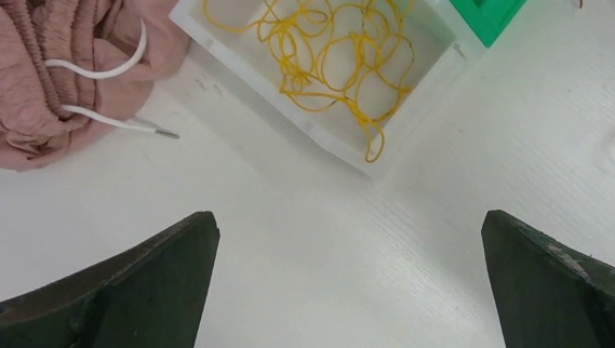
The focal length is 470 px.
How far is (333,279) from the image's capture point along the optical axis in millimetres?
382

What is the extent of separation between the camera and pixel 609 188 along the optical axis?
0.321 meters

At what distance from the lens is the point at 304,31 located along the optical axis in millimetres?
372

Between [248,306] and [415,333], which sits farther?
[248,306]

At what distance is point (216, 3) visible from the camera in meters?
0.328

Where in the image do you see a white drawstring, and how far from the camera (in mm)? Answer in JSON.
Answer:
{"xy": [105, 74], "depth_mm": 366}

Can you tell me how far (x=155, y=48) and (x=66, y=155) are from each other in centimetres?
14.5

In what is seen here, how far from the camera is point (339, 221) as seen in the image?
1.241 feet

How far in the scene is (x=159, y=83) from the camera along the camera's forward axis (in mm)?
415

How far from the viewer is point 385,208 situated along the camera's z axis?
0.368 meters

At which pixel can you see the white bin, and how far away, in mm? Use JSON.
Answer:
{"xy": [256, 84], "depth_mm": 312}

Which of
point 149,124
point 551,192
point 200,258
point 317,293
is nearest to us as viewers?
point 200,258

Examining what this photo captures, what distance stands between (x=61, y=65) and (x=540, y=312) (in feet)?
1.253

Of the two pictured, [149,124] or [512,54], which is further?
[149,124]

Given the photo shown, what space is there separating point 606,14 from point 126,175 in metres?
0.409

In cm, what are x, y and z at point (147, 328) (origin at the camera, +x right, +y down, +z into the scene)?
(-3.3, 3.2, 10.3)

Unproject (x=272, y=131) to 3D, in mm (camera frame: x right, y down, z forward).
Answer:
(-27, -35, 389)

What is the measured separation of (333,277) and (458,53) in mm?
200

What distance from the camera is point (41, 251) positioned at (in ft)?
1.497
